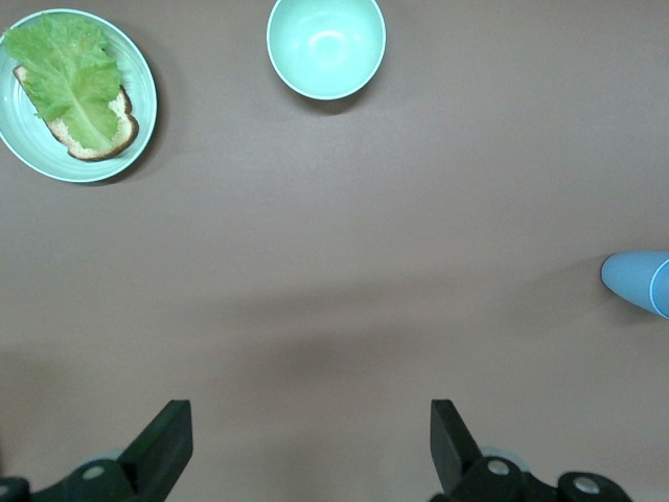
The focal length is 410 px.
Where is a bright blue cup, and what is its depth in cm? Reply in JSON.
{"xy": [635, 274], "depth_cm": 48.2}
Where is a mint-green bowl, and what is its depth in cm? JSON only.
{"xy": [326, 44], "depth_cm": 48.9}
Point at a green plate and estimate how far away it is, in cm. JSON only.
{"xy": [26, 135], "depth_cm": 49.1}
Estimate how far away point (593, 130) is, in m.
0.518
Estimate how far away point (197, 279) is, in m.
0.535
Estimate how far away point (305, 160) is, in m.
0.515
